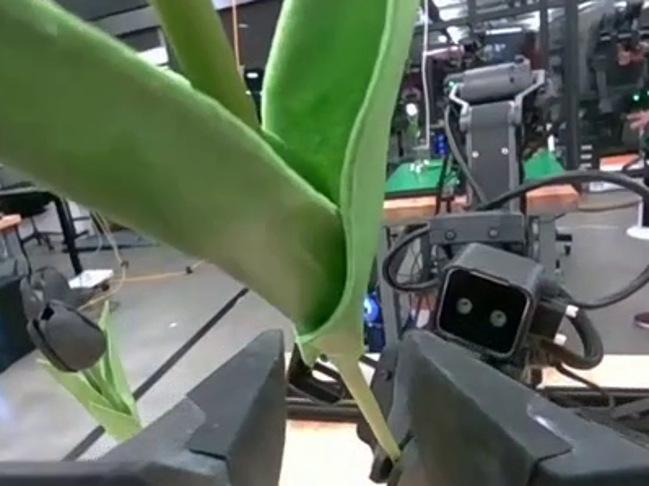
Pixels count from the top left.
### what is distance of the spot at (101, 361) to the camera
34.0 cm or so.

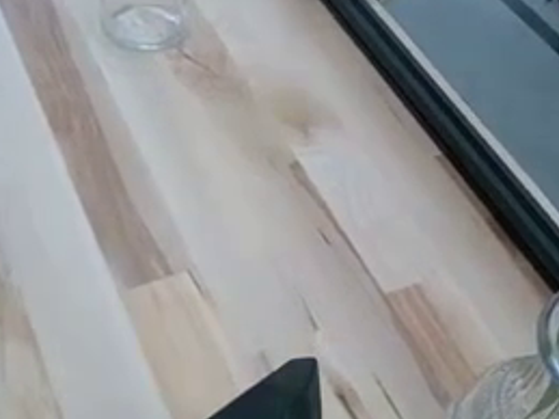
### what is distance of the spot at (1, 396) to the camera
33.8 cm or so.

